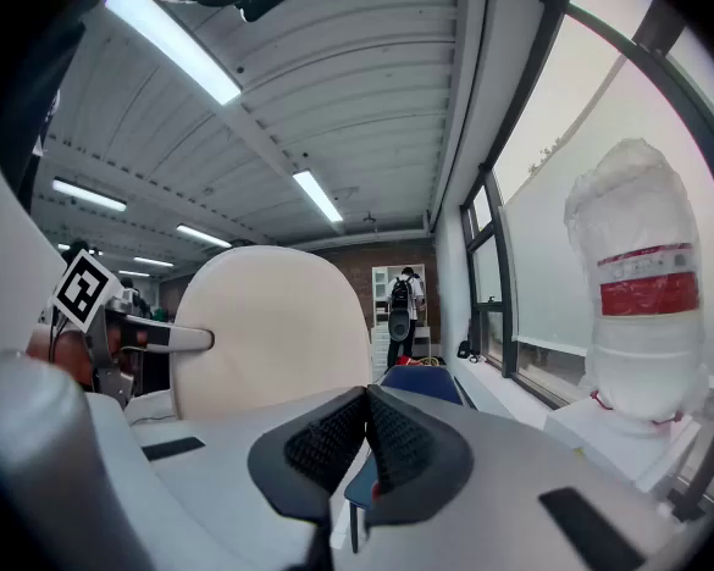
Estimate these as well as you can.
Question: Which is further into the scene, point [260, 183] or point [482, 153]?
Answer: point [260, 183]

Question: which is deeper point [493, 265] or point [479, 245]
Answer: point [479, 245]

Question: camera to point [316, 155] distance pls
(Unit: metres)
Answer: 2.09

